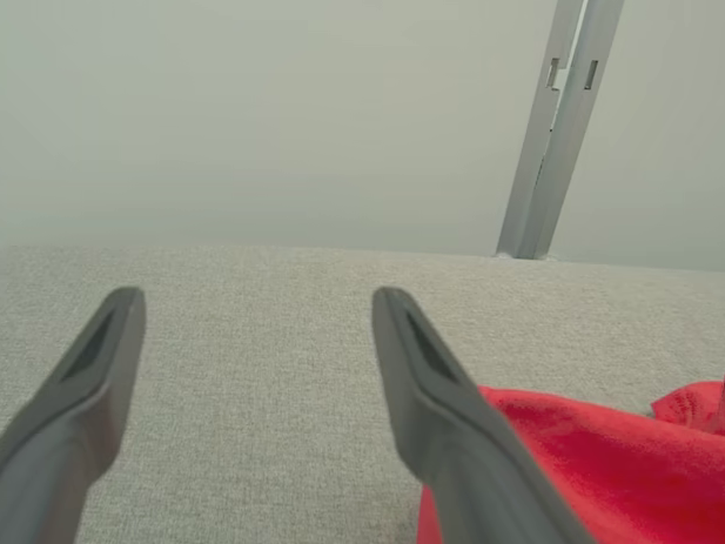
more distant: the point at (428, 89) or the point at (583, 358): point at (428, 89)
depth of the point at (531, 187) (centimeters): 81.7
distance from camera to the point at (287, 361) (centimeters): 33.5
depth to the point at (222, 353) (centimeters): 33.5
straight-line distance the point at (354, 467) to the point at (583, 358) (centimeters): 17.6
the point at (354, 467) camera range (centimeters): 27.5
measured depth of the point at (290, 408) (centimeters): 30.1
